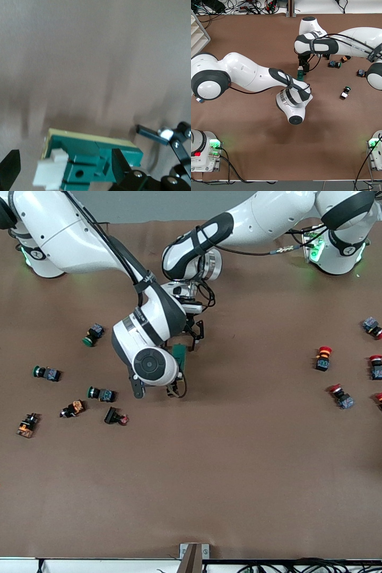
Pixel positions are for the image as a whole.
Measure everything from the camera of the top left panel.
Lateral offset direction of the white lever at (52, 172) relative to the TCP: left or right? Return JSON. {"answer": "left"}
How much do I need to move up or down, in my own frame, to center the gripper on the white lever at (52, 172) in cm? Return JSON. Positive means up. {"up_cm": -0.8}
